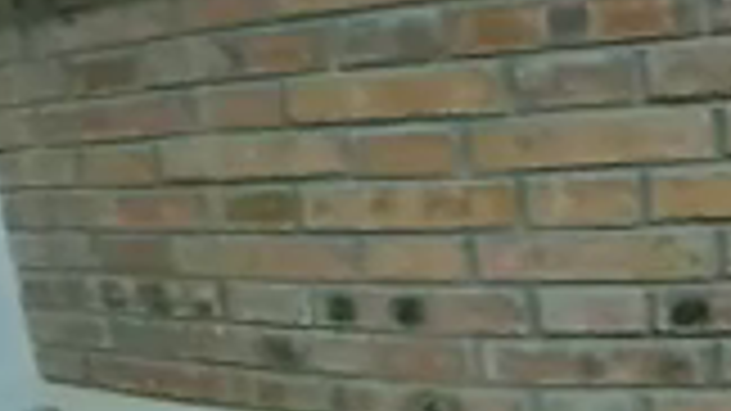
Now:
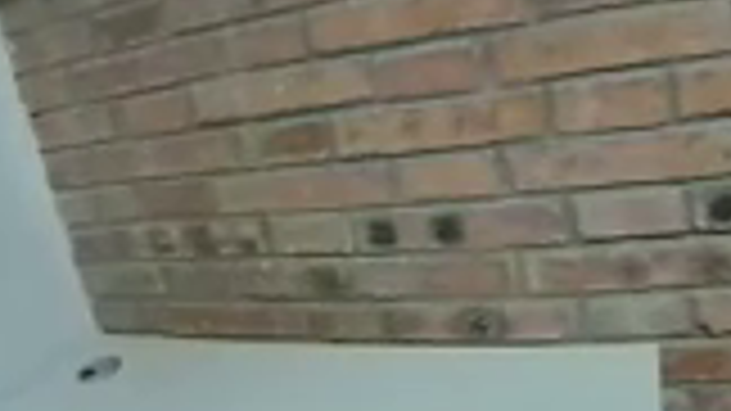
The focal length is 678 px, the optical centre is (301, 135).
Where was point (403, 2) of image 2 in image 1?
[384, 81]
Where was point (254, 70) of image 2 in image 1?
[227, 132]
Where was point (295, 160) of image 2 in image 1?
[260, 227]
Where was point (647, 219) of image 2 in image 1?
[609, 316]
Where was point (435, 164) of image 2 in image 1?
[402, 245]
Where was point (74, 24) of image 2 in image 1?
[47, 65]
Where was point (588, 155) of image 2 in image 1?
[557, 249]
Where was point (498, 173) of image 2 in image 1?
[465, 259]
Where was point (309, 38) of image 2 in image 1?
[285, 106]
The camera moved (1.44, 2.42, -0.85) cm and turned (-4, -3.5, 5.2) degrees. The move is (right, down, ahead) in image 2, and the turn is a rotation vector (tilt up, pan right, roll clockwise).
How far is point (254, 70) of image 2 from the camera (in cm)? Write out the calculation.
Match in image 1: (227, 132)
Lens distortion: small
Corrected for the turn = (227, 132) rotated by (4, 3.5, -5.2) degrees = (266, 90)
Disparity in y = 90 − 70 = 20 px
Pixels from centre = 90 − 135 = -45 px
Depth = (focal length × move down − pixels from centre × move ahead) / disparity = (678 × 2.42 − (-45) × (-0.85)) / 20 = (1640.76 − 38.25) / 20 = 1602.51 / 20 = 80.1 cm
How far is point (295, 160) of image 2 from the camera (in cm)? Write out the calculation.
Match in image 1: (260, 227)
Lens distortion: small
Corrected for the turn = (260, 227) rotated by (4, 3.5, -5.2) degrees = (308, 181)
Disparity in y = 181 − 160 = 21 px
Pixels from centre = 181 − 135 = 46 px
Depth = (focal length × move down − pixels from centre × move ahead) / disparity = (678 × 2.42 − 46 × (-0.85)) / 21 = (1640.76 − (-39.1)) / 21 = 1679.86 / 21 = 80.0 cm
